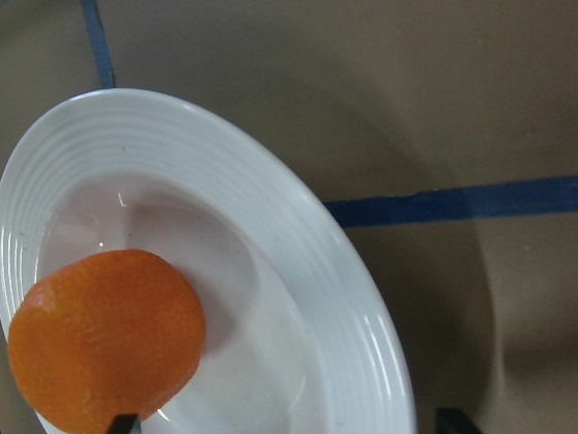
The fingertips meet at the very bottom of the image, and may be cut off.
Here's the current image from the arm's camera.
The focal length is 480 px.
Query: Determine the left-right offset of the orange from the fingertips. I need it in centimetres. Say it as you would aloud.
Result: six centimetres left
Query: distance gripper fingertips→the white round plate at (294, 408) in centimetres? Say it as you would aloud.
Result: three centimetres
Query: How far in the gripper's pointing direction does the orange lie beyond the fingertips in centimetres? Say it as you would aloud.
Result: one centimetre
